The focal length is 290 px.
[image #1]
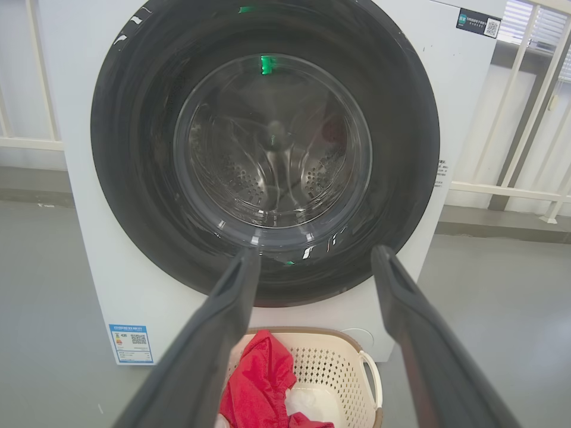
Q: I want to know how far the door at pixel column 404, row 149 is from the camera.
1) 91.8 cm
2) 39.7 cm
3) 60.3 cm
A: 2) 39.7 cm
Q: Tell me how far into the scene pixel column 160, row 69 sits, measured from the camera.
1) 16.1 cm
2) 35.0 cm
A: 2) 35.0 cm
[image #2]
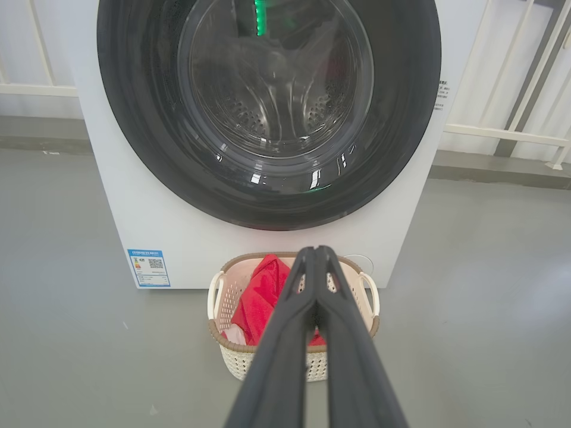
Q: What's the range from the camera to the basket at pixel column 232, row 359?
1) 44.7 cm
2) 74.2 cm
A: 1) 44.7 cm
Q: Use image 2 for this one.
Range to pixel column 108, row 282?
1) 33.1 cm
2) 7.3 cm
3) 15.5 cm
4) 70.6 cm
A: 4) 70.6 cm
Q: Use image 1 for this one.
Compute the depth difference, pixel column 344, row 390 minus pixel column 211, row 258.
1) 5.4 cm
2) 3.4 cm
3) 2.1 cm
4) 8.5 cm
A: 4) 8.5 cm
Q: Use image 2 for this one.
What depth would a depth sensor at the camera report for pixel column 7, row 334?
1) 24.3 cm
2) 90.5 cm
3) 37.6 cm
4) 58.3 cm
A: 4) 58.3 cm
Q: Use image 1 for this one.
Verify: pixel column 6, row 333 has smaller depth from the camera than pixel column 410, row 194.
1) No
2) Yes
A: 1) No
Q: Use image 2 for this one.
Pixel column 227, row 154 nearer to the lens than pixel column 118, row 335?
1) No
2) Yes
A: 2) Yes
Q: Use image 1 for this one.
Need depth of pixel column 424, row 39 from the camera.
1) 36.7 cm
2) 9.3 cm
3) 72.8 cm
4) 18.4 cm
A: 1) 36.7 cm
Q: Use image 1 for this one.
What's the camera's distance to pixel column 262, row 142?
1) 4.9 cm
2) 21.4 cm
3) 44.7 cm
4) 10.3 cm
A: 3) 44.7 cm
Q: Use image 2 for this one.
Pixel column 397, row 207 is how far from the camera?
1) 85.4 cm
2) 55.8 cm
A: 2) 55.8 cm
